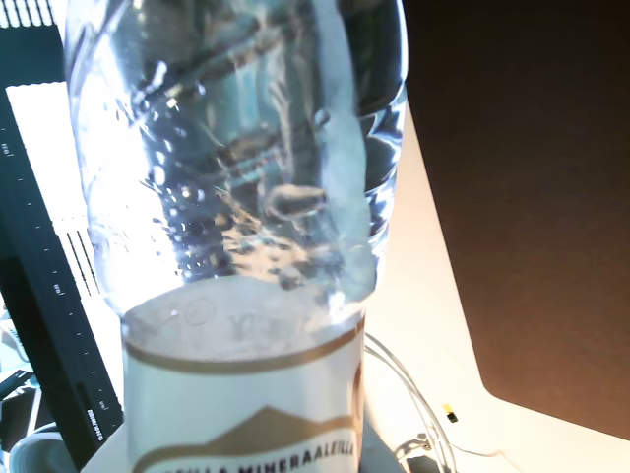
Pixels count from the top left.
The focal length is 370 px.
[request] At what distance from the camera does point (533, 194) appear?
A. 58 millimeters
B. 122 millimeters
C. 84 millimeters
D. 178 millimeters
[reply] D.
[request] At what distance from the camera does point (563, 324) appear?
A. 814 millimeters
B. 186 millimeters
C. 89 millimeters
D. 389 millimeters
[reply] B.
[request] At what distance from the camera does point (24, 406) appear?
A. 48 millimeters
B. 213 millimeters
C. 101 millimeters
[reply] B.
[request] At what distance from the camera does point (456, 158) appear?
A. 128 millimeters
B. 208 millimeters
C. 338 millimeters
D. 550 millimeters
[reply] B.
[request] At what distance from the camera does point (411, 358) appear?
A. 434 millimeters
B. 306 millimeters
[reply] B.
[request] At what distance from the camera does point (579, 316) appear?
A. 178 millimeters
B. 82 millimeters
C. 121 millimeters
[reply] A.
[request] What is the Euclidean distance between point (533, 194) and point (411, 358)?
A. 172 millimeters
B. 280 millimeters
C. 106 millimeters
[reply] A.
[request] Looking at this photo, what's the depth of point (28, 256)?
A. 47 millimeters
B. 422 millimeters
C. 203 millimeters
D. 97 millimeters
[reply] C.
